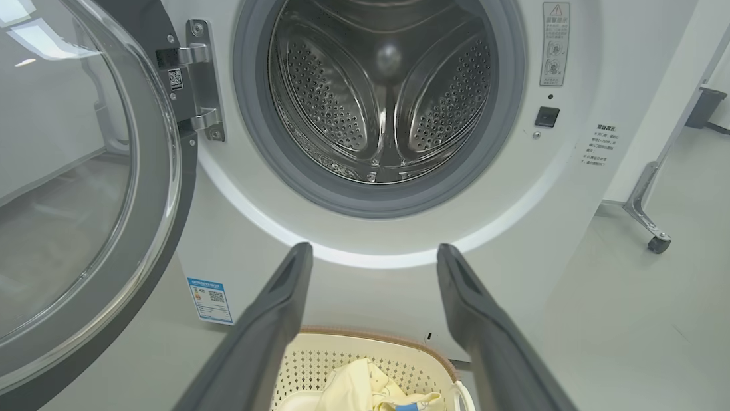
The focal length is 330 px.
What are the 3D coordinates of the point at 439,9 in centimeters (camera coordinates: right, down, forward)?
(7.3, -19.2, 31.8)

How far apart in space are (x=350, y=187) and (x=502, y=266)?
22.9 cm

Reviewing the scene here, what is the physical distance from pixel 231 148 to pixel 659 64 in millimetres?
461

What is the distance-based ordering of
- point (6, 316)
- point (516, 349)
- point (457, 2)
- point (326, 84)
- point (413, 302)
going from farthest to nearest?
point (413, 302), point (326, 84), point (457, 2), point (6, 316), point (516, 349)

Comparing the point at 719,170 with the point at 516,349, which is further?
the point at 719,170

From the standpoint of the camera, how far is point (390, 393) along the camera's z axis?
46.4cm

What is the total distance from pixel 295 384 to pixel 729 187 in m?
2.072

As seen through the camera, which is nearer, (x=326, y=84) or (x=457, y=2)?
(x=457, y=2)

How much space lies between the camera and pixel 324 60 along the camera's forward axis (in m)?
0.372

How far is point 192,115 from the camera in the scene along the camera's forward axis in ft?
1.155

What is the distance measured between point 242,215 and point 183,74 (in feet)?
0.616

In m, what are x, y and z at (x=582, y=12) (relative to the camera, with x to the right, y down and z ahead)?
(0.197, -0.175, 0.286)

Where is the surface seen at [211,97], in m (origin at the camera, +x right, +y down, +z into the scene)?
(-0.174, -0.123, 0.375)

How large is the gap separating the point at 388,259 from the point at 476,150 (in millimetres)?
194

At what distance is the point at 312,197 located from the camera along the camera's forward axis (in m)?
0.437

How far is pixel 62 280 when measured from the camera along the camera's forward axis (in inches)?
10.39

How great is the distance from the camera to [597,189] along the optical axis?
1.181 feet

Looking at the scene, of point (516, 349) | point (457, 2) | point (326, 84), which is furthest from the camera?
point (326, 84)

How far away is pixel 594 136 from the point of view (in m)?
0.331

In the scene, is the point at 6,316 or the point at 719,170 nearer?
the point at 6,316

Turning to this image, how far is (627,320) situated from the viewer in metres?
0.703

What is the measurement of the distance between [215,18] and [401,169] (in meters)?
0.263

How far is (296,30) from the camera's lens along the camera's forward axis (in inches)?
13.67
